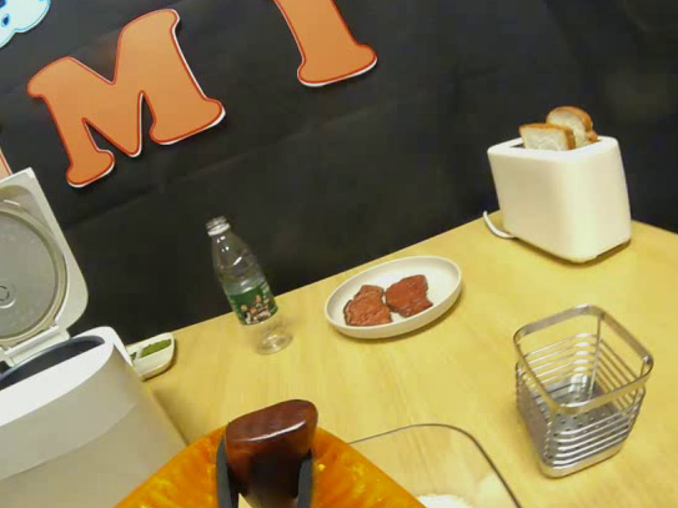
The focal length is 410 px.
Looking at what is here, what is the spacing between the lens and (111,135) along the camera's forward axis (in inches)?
26.50

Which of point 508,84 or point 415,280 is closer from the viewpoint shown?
point 415,280

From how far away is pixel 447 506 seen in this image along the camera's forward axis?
223mm

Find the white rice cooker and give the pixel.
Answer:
(58, 443)

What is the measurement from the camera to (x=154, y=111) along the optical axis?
679 mm

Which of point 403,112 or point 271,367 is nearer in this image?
point 271,367

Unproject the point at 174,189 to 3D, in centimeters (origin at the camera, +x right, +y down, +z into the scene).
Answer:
(-32.0, -14.7, 73.5)

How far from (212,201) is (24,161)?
1.463 ft

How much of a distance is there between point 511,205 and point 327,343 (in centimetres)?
35.7

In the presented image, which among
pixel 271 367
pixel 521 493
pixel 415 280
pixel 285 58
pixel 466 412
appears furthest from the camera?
pixel 285 58

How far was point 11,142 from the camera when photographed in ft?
2.057

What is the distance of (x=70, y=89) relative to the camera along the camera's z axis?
2.036ft

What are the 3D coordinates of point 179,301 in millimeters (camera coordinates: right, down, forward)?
(-338, 117, 806)

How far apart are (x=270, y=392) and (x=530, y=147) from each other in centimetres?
50.5

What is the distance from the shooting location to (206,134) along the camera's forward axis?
2.344 feet

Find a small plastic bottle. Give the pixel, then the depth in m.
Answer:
(241, 283), 0.551 m

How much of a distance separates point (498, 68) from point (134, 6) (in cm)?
77.9

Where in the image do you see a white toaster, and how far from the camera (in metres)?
(562, 194), 0.439 metres

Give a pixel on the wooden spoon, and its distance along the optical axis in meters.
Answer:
[270,453], 0.102 meters

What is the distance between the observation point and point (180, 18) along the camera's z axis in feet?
2.056

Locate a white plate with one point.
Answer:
[395, 296]

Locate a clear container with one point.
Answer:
(458, 493)

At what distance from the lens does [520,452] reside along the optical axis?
25.1 centimetres
